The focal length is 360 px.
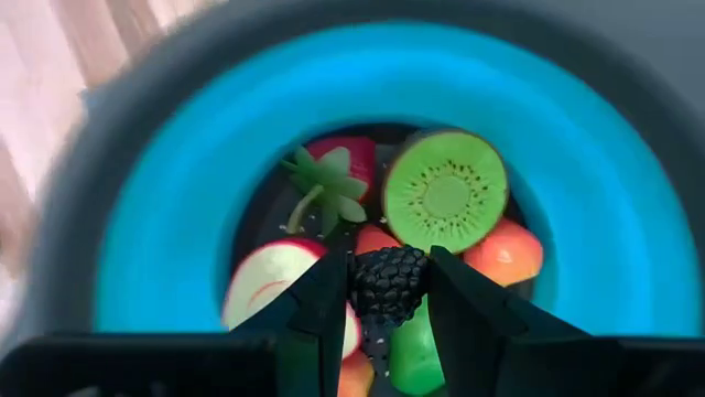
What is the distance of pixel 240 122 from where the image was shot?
0.122 m

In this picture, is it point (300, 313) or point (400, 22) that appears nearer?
point (300, 313)

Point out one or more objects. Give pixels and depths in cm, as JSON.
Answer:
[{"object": "peach", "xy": [507, 248], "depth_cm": 14.4}, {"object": "apple slice", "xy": [273, 282], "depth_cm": 14.3}, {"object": "strawberry", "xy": [329, 165], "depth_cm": 13.8}, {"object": "dark blackberry", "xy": [388, 291], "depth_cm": 9.8}]

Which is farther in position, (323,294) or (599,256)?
(599,256)

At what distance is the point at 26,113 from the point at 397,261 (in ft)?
1.247

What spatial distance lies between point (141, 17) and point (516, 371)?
0.376 m

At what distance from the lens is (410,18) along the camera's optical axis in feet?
0.333

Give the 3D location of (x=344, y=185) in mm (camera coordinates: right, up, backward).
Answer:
(-4, 5, -141)

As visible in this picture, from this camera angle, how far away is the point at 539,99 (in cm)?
11.4

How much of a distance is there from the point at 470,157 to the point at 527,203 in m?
0.034

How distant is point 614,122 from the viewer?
0.343ft

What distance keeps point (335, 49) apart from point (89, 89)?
0.308m

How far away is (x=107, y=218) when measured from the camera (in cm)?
10.7

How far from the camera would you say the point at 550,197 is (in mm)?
135

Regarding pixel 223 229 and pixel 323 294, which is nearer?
pixel 323 294

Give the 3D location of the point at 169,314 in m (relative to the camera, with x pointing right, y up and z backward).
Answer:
(-0.068, -0.042, -0.130)

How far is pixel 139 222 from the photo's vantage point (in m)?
0.115

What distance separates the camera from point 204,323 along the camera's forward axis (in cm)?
14.5
